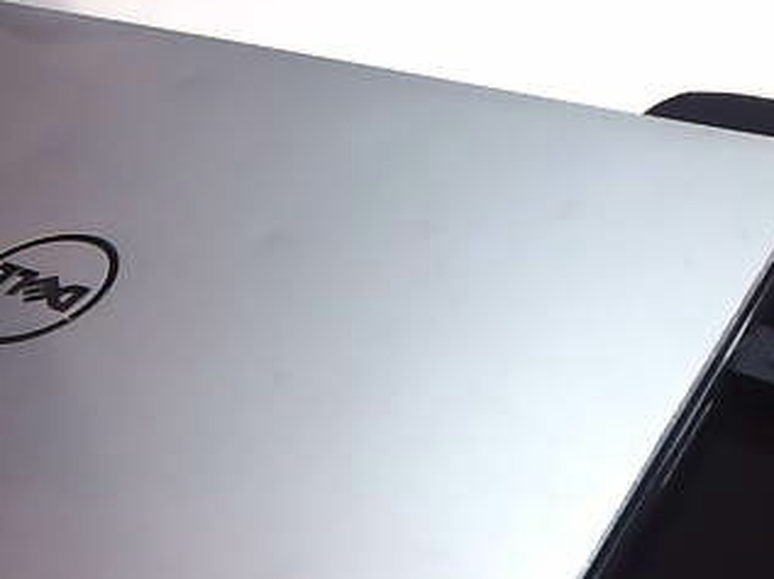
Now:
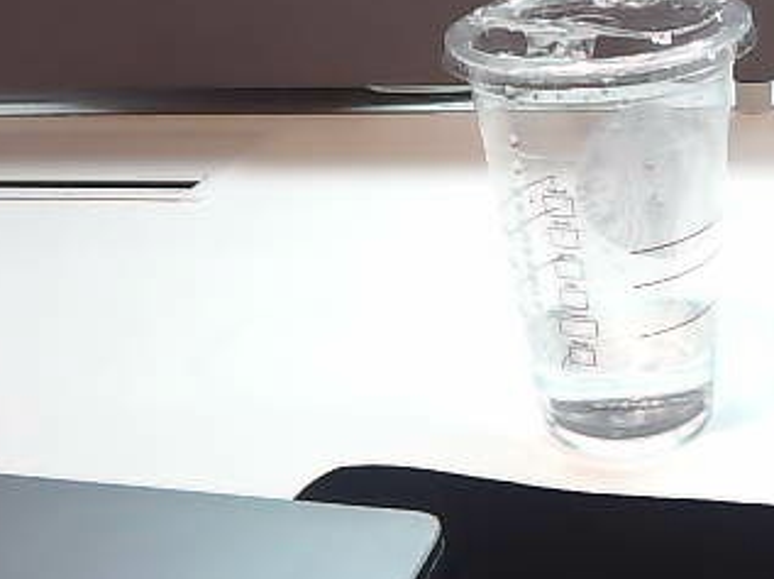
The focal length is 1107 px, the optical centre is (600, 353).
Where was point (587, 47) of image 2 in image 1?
out of view
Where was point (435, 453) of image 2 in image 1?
out of view
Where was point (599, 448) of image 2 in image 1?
out of view
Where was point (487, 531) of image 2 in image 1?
out of view
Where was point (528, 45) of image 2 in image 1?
out of view
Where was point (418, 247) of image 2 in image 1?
out of view
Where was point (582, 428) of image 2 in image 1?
out of view
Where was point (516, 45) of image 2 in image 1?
out of view
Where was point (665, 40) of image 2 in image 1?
out of view
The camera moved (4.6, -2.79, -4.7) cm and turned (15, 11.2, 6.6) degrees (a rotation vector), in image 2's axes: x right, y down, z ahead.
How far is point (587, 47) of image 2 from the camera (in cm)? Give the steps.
Match in image 1: out of view, so can't triangulate
Estimated depth ≈ 31.9 cm
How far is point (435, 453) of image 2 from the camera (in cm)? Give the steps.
Match in image 1: out of view, so can't triangulate
Estimated depth ≈ 40.0 cm
